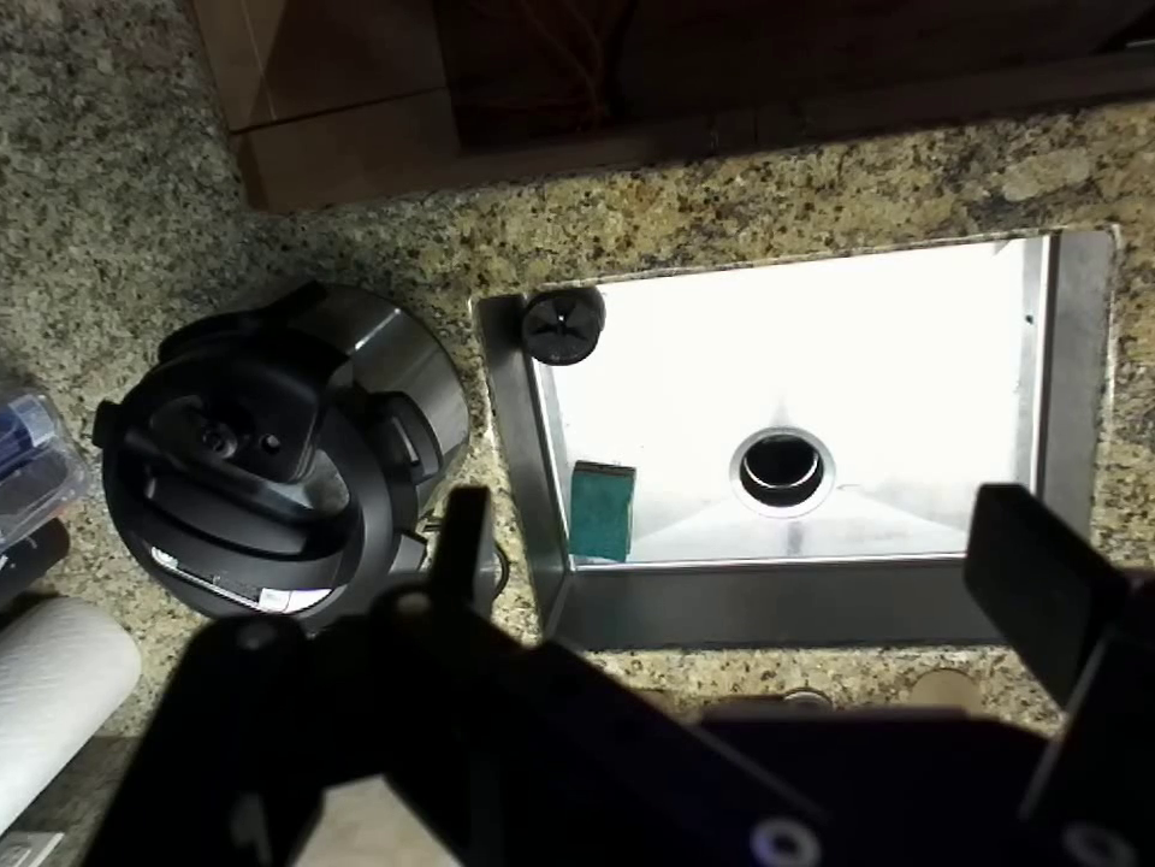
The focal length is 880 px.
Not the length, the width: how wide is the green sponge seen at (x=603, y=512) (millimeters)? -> 73
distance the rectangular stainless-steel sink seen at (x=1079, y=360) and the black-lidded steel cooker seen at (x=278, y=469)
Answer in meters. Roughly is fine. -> 0.68
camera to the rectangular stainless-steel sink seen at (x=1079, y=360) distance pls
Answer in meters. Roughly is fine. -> 0.79
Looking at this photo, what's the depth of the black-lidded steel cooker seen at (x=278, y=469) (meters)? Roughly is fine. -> 0.60
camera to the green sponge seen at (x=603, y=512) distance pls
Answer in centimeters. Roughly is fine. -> 102
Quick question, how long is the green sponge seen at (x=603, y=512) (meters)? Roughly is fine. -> 0.11
